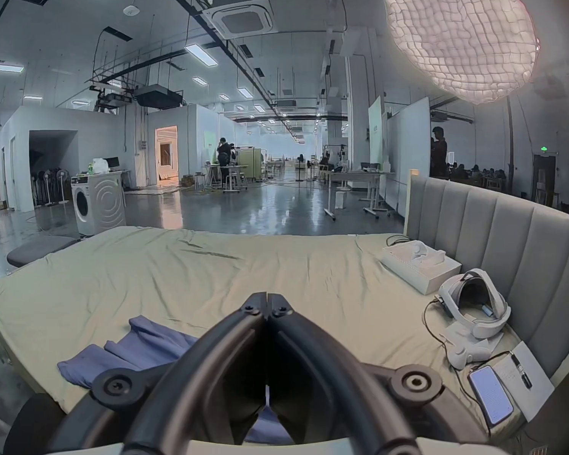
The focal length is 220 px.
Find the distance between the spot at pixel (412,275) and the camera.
Approximately 0.68 meters.

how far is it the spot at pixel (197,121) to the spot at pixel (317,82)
I get 4.49 meters.

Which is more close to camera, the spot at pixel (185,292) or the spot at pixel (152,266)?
Looks like the spot at pixel (185,292).

